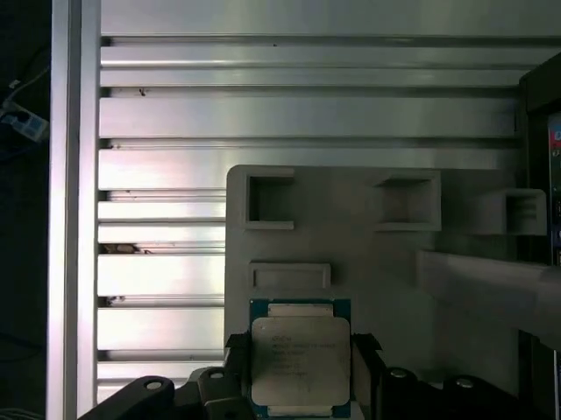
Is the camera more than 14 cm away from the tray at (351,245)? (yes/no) yes
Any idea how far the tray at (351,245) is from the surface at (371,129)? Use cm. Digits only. 9.0
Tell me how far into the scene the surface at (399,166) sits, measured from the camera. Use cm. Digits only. 26.3
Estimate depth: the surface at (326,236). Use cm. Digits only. 25.4
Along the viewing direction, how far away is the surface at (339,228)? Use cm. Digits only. 25.4
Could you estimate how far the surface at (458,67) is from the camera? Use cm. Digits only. 26.8
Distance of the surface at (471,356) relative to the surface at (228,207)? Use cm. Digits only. 21.0
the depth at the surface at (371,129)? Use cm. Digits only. 26.4
